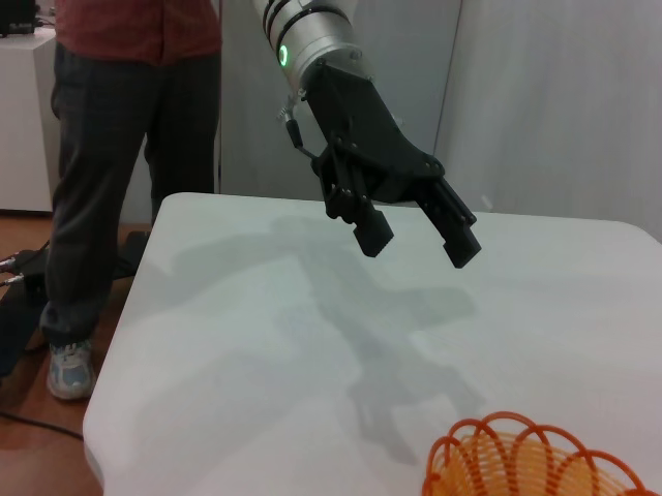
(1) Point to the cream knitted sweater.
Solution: No cream knitted sweater in view, so I can't say.
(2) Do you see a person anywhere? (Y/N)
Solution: Y.
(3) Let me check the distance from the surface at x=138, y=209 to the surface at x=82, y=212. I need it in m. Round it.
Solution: Just about 0.9 m.
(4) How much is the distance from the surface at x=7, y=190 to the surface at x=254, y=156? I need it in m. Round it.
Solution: ~0.8 m
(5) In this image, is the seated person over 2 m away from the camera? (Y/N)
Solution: This photo doesn't show any seated person.
